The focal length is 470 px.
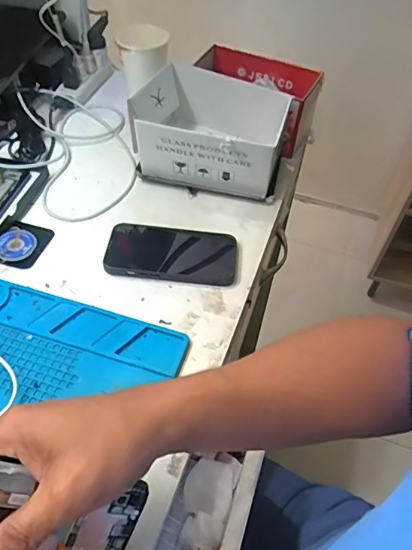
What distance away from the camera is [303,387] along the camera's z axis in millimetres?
344

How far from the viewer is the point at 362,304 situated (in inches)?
60.45

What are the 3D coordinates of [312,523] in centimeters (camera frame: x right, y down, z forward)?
(12.0, 28.0, 53.0)

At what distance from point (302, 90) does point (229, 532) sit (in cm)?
62.0

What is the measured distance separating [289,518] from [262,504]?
1.32 inches

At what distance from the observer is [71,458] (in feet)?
0.89

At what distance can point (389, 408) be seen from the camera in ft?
1.18

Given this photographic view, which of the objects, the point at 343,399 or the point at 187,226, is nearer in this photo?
the point at 343,399

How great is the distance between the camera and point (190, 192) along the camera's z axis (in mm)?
637

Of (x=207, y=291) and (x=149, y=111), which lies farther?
(x=149, y=111)

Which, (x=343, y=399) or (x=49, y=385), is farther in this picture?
(x=49, y=385)

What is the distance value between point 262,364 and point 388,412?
10.4 centimetres

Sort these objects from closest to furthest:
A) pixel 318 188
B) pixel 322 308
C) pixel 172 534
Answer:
1. pixel 172 534
2. pixel 322 308
3. pixel 318 188

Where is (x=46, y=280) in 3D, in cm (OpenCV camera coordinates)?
(-18.1, 0.6, 53.2)

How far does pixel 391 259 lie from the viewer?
4.621ft

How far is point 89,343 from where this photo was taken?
1.542 ft

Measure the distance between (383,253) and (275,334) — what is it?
40.8 cm

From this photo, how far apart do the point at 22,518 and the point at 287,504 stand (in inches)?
14.99

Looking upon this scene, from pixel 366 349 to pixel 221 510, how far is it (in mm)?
216

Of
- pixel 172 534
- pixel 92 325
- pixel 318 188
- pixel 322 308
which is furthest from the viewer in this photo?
pixel 318 188

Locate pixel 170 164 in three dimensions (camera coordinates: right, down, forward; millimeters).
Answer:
(-47, -147, 623)

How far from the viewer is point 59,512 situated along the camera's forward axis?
261 mm

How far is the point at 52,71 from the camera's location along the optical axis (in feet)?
2.58
